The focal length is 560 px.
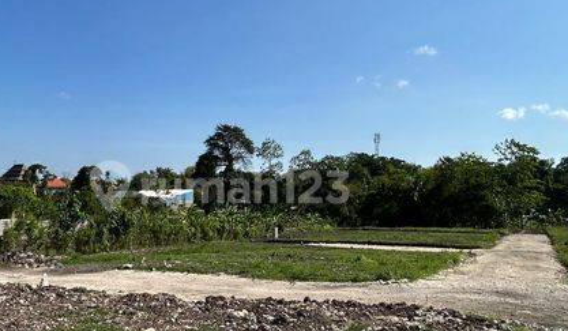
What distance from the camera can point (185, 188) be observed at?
200ft

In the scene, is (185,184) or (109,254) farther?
(185,184)

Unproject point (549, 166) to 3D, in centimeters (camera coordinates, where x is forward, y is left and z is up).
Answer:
(6697, -2968, -28)

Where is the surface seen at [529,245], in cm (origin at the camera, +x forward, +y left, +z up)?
(2889, -1193, -401)

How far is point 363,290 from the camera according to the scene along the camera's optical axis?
13.7 meters

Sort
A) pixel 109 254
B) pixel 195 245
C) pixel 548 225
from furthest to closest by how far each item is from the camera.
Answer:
pixel 548 225 > pixel 195 245 > pixel 109 254

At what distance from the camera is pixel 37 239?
22955mm

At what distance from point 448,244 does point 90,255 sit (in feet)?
56.1

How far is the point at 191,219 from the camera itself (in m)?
32.9

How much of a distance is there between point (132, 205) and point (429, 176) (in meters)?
26.1

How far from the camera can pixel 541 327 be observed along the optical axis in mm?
9923

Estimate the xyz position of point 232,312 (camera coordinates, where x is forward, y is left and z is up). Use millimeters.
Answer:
(9694, 924, -2601)

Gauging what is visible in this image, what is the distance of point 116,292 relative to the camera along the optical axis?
1246cm

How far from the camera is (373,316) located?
10.1 meters

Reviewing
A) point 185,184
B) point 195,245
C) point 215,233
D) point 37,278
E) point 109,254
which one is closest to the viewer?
point 37,278

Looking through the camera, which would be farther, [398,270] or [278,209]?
[278,209]

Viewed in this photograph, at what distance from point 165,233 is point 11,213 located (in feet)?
43.8

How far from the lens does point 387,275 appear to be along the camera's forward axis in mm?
15892

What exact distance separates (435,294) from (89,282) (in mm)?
8715

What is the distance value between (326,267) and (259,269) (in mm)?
2135

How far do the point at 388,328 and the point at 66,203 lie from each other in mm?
25480

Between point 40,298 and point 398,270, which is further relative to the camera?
point 398,270

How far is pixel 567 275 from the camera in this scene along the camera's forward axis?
56.0 ft
